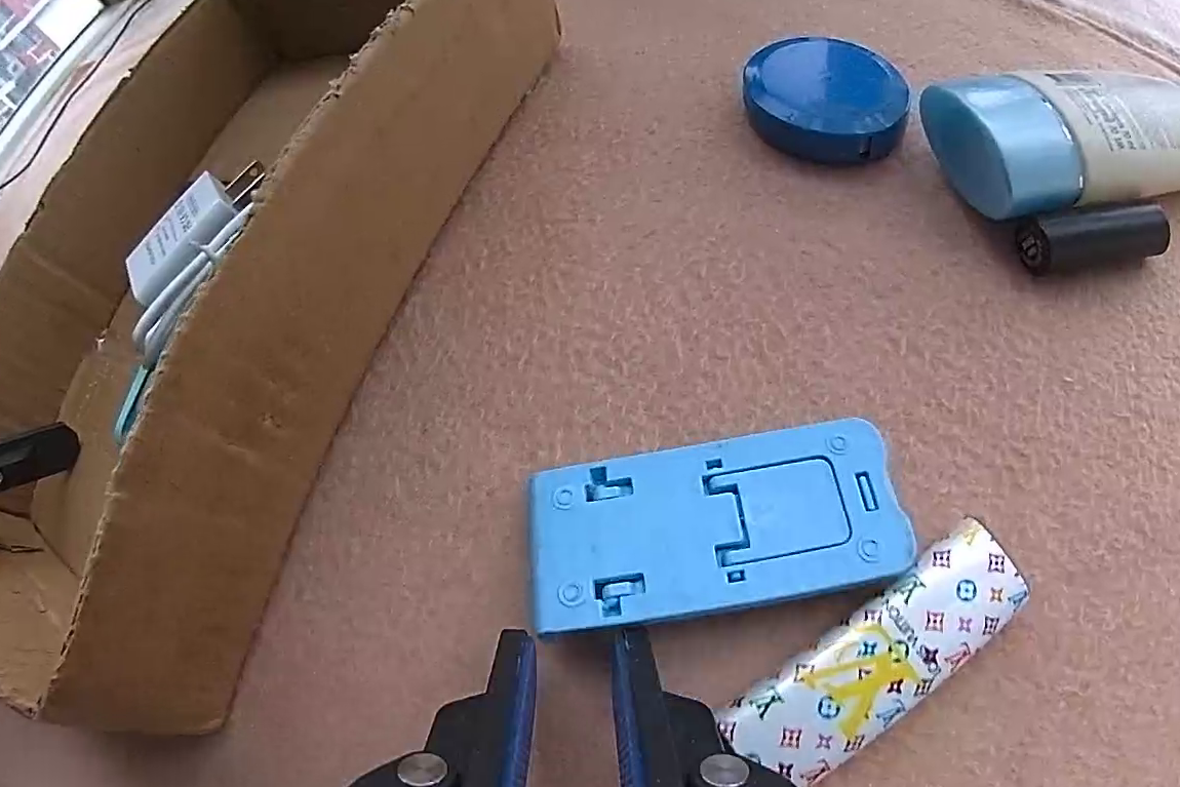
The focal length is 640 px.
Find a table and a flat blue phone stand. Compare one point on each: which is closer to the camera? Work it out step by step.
Table: at (673, 307), depth ≈ 14.7 cm
Flat blue phone stand: at (719, 533), depth ≈ 11.5 cm
Compare the depths: 11.5 < 14.7
Closer: flat blue phone stand
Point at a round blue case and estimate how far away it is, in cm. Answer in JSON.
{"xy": [827, 96], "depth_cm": 13.9}
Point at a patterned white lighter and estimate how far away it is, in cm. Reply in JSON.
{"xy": [878, 656], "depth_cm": 10.5}
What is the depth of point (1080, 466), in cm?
11.0
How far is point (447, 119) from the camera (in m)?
0.145
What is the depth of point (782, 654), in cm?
12.0
